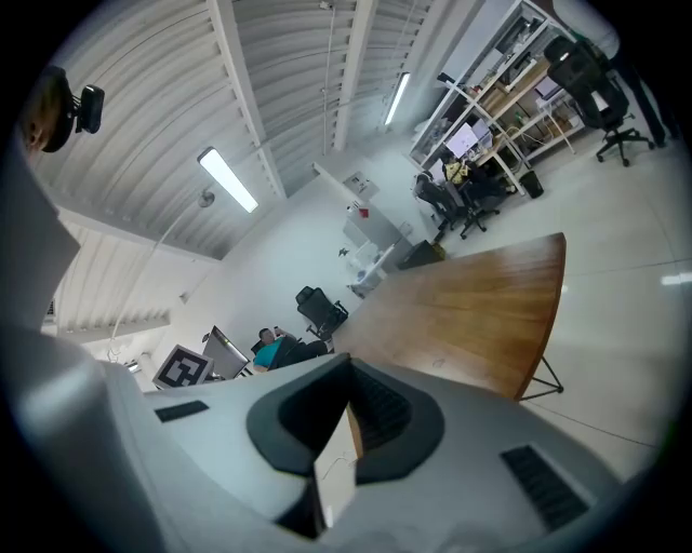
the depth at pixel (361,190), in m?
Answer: ~2.600 m
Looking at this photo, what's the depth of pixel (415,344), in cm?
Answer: ~34.5 cm
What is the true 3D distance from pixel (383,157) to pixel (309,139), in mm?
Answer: ~1528 mm
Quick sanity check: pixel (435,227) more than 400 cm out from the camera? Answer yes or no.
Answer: No
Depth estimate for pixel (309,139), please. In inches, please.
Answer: ~80.0 in
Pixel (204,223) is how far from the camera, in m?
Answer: ~1.694 m
